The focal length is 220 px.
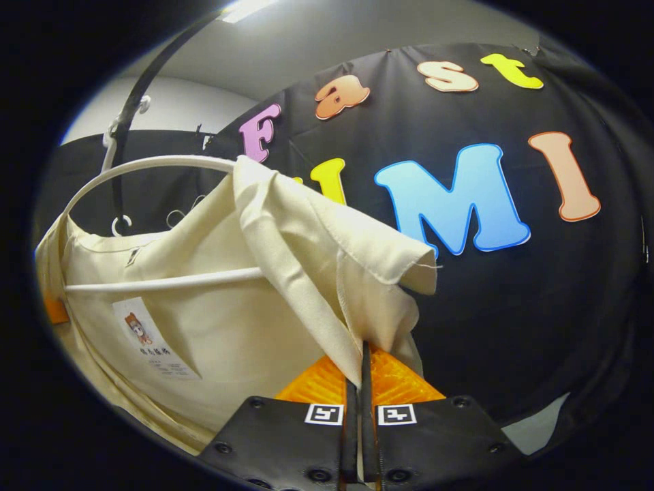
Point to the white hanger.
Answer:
(153,164)

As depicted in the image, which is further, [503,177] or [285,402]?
[503,177]

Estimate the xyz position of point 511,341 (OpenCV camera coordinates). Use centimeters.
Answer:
(49.9, 30.9, 38.3)

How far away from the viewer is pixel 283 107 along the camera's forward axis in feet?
2.477

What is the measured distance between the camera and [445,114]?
444mm

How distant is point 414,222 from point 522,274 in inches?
12.97

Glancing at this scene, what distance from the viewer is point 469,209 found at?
1.433 ft

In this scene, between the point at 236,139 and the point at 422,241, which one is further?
the point at 236,139

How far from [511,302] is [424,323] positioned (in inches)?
9.76

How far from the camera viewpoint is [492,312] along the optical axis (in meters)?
0.414

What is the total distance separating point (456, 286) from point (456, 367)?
30.2cm

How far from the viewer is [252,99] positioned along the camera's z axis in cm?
184.0

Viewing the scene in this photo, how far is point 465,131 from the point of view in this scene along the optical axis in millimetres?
423

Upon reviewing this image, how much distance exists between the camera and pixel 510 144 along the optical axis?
358 millimetres

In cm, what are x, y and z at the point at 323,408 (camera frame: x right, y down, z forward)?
(-0.4, 7.0, 6.1)

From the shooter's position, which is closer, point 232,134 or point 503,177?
point 503,177

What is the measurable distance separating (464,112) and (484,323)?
2.216 ft

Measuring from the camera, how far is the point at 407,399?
0.066 m
